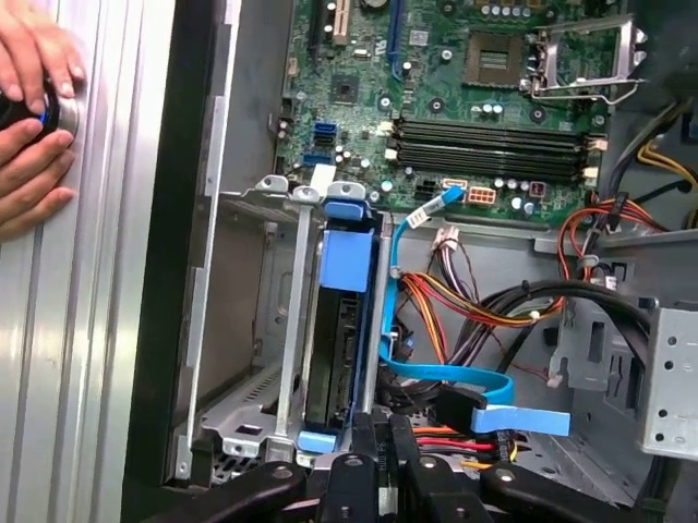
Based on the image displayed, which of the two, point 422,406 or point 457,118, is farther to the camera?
point 457,118

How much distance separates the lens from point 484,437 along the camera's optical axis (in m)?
0.165

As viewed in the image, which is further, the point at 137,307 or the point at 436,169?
the point at 137,307

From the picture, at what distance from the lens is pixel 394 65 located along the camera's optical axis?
317 mm

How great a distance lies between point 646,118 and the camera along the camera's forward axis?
0.321 metres

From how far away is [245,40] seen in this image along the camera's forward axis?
267 mm

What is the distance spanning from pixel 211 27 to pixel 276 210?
0.107 metres

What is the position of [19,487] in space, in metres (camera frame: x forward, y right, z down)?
(0.385, -0.298, 0.199)

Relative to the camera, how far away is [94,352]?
37.9cm

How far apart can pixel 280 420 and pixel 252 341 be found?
5.79 inches

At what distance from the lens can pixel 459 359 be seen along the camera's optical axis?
0.276 metres

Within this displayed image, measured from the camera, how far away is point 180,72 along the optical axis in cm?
18.5

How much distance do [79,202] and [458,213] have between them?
1.076ft

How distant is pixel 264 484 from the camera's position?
0.327 ft

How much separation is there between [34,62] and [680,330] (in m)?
0.451

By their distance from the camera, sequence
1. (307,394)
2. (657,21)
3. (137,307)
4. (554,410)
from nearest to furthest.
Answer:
(307,394), (657,21), (554,410), (137,307)

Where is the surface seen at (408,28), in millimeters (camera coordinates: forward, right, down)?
(332, 46, -185)

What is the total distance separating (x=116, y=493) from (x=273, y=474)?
36.5 centimetres

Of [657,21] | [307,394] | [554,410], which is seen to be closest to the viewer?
[307,394]

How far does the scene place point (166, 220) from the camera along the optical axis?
186 mm

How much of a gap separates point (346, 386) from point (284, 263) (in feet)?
0.573

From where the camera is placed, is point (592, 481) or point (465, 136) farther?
point (465, 136)

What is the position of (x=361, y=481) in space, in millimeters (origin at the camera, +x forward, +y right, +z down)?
(101, 3, 50)
